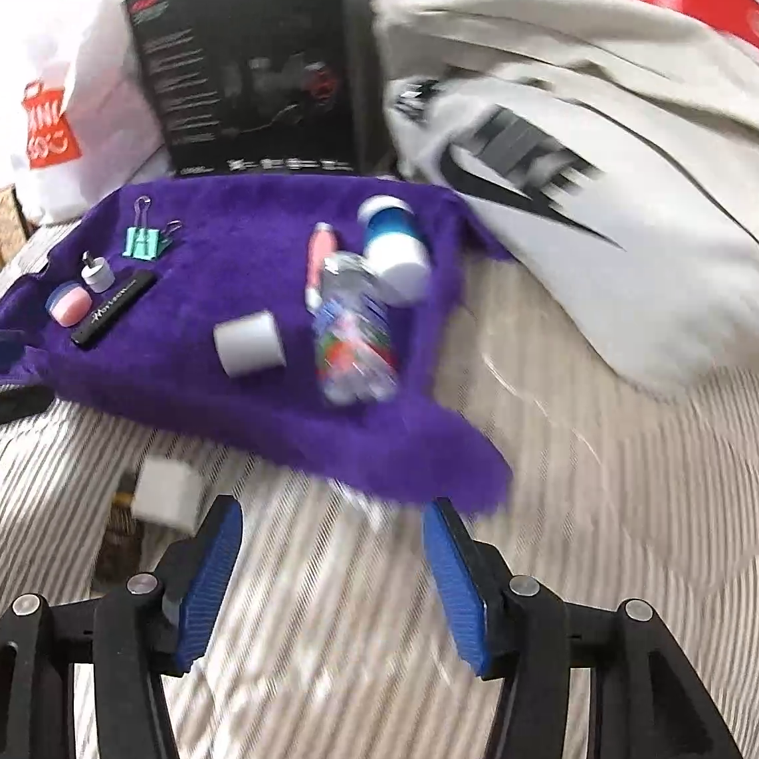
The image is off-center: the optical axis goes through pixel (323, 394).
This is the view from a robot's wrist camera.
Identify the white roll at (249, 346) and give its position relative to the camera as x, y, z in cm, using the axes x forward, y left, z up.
20.6, 4.3, 2.8
